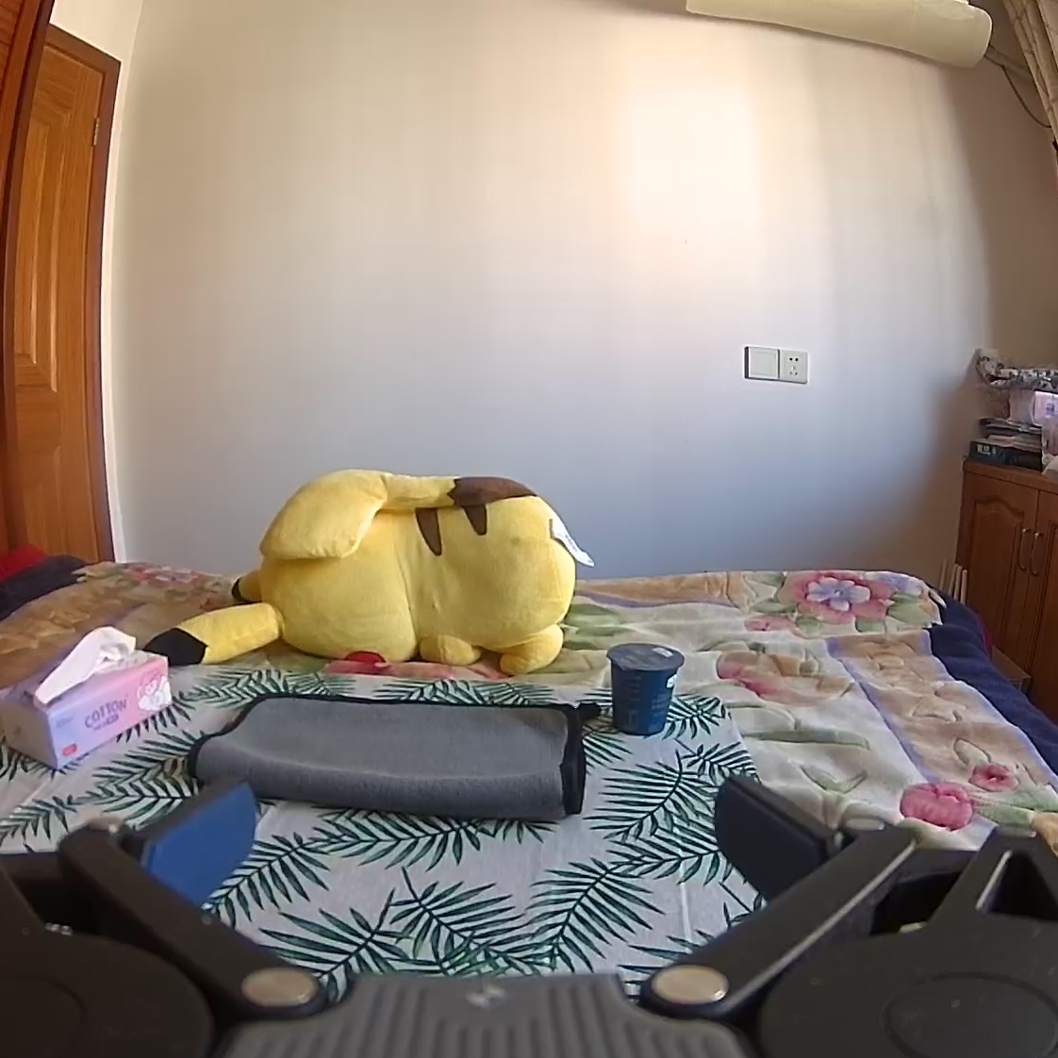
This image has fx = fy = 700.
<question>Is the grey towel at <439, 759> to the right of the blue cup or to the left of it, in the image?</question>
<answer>left</answer>
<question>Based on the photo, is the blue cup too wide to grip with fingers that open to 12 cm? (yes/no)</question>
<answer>no</answer>
